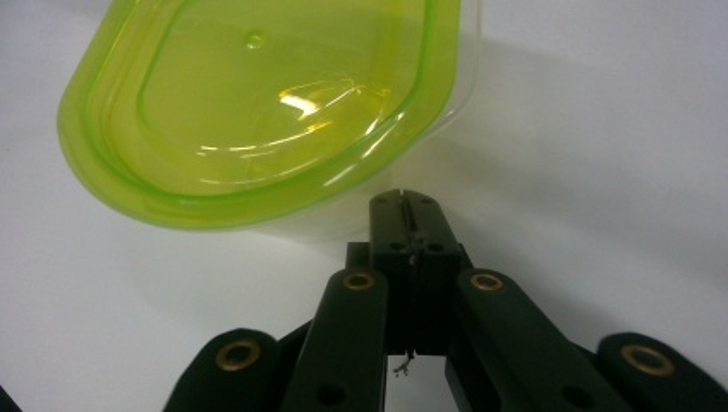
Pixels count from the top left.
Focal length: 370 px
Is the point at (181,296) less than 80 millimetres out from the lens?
no
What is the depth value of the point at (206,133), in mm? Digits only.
165
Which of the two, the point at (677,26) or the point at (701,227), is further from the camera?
point at (677,26)
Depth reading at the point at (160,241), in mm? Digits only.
150
